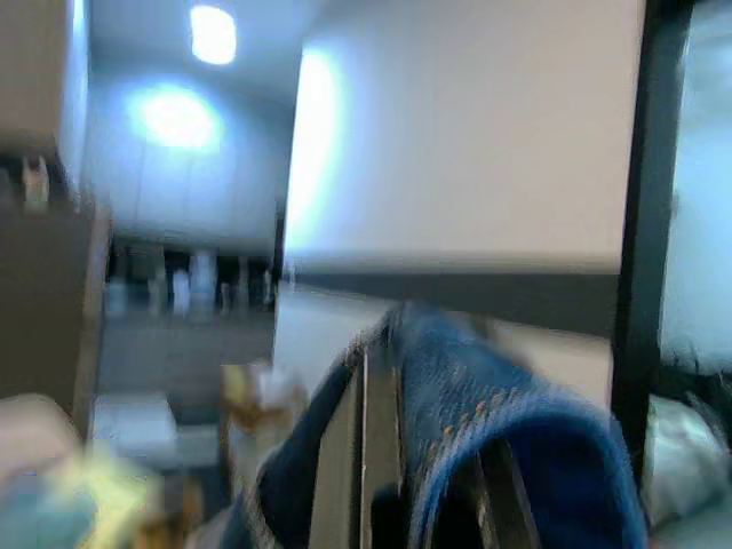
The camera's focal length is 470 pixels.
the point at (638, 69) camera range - 32.5 inches
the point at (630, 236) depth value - 32.5 inches
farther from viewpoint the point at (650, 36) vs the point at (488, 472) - The point at (650, 36)
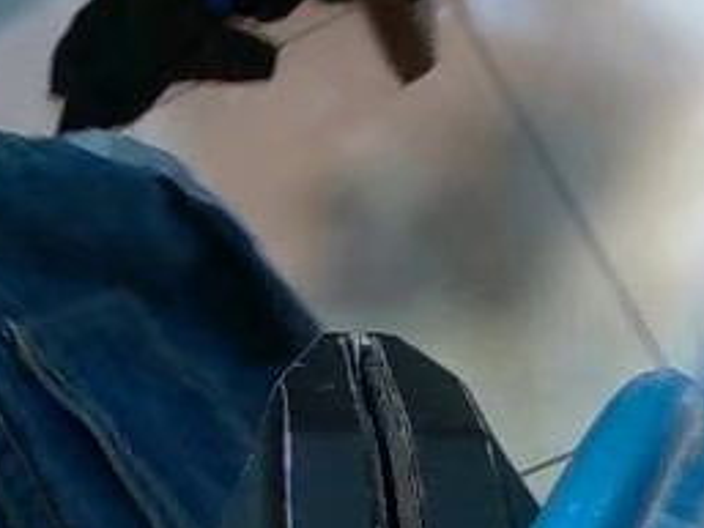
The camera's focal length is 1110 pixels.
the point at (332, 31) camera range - 44.8 inches
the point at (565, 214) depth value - 36.2 inches
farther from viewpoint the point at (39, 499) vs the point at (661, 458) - The point at (39, 499)
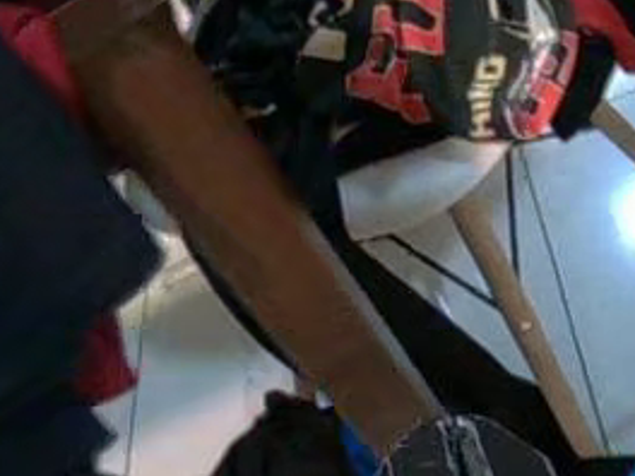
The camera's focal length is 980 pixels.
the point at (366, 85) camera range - 25.0 inches
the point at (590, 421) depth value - 34.6 inches
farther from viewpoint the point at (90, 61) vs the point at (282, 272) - The point at (282, 272)
